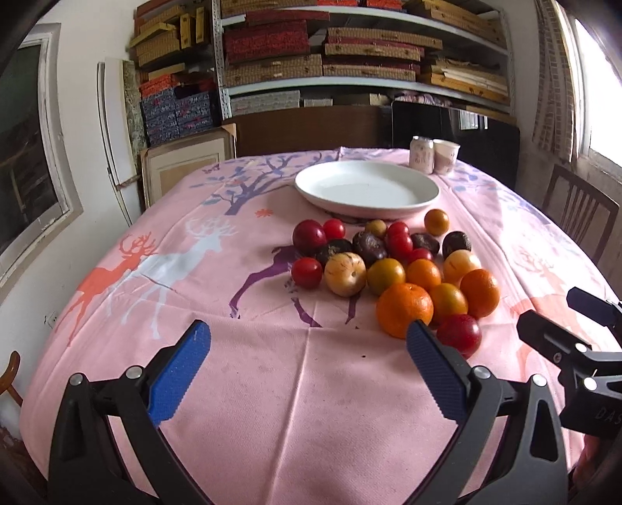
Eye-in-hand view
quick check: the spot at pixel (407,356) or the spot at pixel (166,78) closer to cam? the spot at pixel (407,356)
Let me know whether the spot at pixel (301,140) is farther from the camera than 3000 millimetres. no
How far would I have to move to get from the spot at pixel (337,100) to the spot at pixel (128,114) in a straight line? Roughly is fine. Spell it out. one thousand three hundred fourteen millimetres
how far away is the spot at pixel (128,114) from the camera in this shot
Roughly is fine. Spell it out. nine hundred seventy-seven millimetres
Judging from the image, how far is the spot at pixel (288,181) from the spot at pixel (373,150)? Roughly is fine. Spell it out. three hundred eighty-one millimetres
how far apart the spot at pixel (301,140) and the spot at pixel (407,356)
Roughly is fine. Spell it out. one thousand two hundred fifty-eight millimetres
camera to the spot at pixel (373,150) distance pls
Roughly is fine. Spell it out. seven hundred four millimetres
